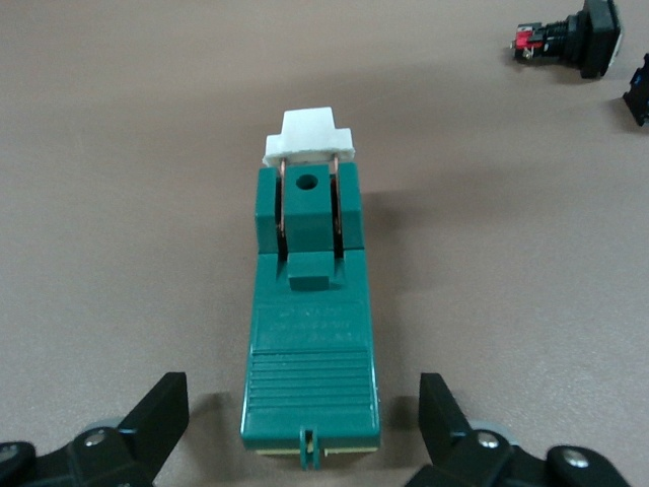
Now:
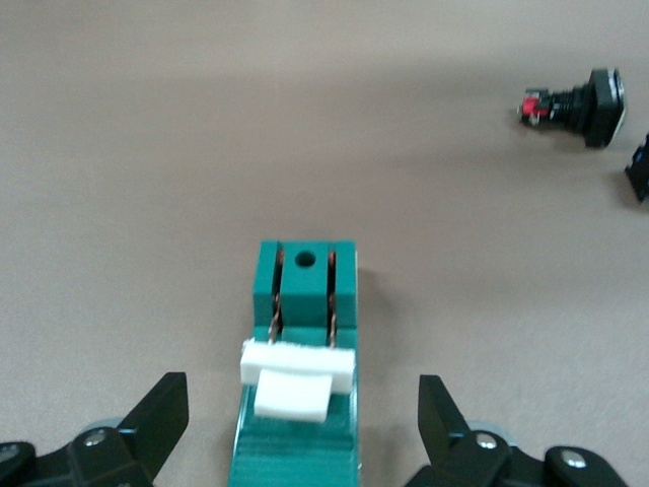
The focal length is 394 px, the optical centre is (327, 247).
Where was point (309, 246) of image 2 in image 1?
[310, 170]
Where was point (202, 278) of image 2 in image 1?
[199, 225]
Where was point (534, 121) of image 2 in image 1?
[529, 54]
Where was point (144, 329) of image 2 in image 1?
[143, 277]
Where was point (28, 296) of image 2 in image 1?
[19, 255]
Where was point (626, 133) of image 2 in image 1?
[622, 61]
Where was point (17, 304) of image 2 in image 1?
[8, 263]
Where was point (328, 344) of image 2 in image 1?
[336, 269]
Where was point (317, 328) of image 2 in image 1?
[324, 252]
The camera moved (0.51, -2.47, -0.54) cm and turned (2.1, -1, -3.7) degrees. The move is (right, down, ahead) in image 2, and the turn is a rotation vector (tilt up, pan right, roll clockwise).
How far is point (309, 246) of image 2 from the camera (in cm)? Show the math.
Same point in image 1: (310, 170)
Lens distortion: small
Without the rotation = (310, 170) rotated by (-2.1, 1, 3.7) degrees = (321, 184)
Parallax in y = 184 - 246 = -62 px
Pixels from centre = 184 - 247 = -63 px
Depth = (focal length · move down - pixels from centre · move ahead) / parallax = (394 · (-2.47) - (-63) · (-0.54)) / (-62) = (-973.18 - 34.02) / (-62) = -1007.2 / (-62) = 16.2 cm
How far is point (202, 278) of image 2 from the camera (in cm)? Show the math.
Same point in image 1: (199, 225)
Lens distortion: small
Without the rotation = (199, 225) rotated by (-2.1, 1, 3.7) degrees = (208, 232)
Parallax in y = 232 - 278 = -46 px
Pixels from centre = 232 - 247 = -15 px
Depth = (focal length · move down - pixels from centre · move ahead) / parallax = (394 · (-2.47) - (-15) · (-0.54)) / (-46) = (-973.18 - 8.1) / (-46) = -981.28 / (-46) = 21.3 cm
